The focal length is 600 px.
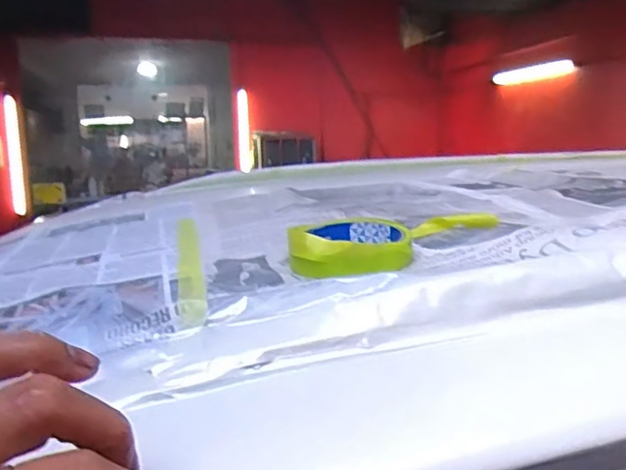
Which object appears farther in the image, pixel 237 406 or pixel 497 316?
pixel 497 316

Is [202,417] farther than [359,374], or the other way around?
[359,374]

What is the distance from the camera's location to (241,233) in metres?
0.547

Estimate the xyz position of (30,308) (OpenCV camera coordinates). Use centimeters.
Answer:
(-19.6, 5.1, 41.4)

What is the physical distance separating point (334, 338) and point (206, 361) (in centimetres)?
6.4

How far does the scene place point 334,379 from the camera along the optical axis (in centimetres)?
28.3

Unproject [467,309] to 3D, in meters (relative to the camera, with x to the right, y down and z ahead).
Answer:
(0.081, 0.039, 0.313)

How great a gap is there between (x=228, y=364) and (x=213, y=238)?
25.8cm

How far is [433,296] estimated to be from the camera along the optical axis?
0.318 metres

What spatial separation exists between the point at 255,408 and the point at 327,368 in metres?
0.041

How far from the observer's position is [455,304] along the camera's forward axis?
0.315 m

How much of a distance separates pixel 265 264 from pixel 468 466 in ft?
0.763

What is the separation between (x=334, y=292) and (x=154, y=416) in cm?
12.5

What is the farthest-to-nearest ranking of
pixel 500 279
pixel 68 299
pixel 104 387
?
1. pixel 68 299
2. pixel 500 279
3. pixel 104 387

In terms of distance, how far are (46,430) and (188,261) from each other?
306 mm

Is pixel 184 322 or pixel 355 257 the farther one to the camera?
pixel 355 257

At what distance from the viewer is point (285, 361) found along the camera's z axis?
28.8cm

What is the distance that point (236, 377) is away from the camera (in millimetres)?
278

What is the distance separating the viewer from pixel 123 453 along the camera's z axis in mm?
187

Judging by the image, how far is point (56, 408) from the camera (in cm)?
16.7

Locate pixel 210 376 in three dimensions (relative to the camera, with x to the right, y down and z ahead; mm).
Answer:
(-48, 66, 279)

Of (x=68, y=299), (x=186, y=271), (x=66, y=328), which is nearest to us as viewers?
(x=66, y=328)

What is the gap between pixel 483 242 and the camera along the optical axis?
0.423 meters
